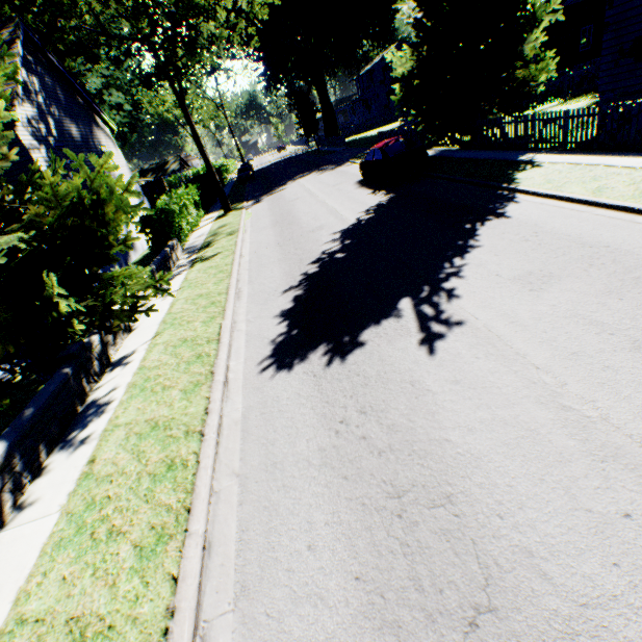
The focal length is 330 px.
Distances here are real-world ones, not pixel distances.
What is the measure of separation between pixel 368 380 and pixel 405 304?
6.88 feet

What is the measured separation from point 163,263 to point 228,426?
33.4ft

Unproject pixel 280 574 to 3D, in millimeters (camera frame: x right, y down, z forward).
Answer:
(-378, 2363, 3135)

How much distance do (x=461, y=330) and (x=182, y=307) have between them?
25.0 feet

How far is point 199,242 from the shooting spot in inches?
665

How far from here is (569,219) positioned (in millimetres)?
7378

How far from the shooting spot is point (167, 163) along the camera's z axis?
55853 millimetres

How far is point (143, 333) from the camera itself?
8.87 m

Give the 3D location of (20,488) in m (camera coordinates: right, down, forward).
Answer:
(-4.41, 2.45, 4.91)

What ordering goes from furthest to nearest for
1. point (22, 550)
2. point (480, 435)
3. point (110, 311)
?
point (110, 311), point (22, 550), point (480, 435)

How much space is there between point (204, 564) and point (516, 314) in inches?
208

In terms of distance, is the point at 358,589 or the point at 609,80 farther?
the point at 609,80

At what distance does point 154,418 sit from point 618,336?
6.84 m

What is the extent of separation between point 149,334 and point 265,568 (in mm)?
7035

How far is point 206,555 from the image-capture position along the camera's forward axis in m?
3.50

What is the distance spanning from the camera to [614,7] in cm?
1163

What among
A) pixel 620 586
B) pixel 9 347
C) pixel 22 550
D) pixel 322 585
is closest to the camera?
pixel 620 586

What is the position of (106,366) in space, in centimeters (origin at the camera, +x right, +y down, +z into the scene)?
(-495, 104, 770)

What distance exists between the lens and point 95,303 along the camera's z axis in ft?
25.6

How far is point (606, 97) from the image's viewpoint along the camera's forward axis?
12.9 m

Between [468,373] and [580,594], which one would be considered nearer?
[580,594]

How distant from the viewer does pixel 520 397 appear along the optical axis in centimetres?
393
